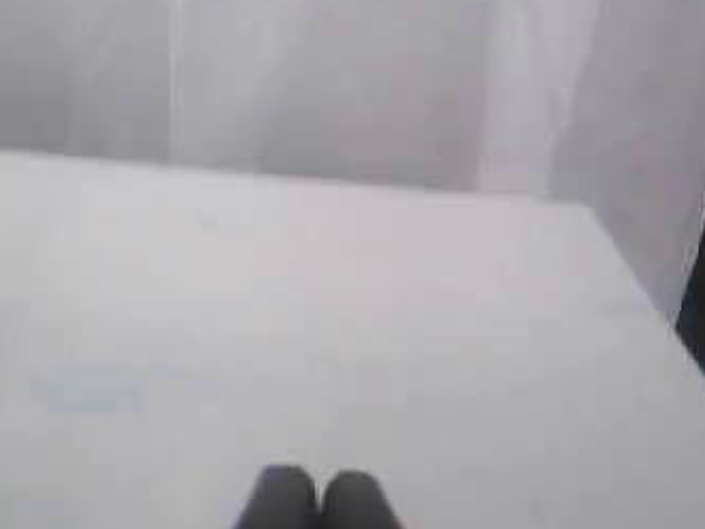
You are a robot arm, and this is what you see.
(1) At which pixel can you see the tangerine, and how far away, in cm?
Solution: No tangerine visible
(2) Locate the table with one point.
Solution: x=281, y=333
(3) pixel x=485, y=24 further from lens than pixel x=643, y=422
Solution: Yes
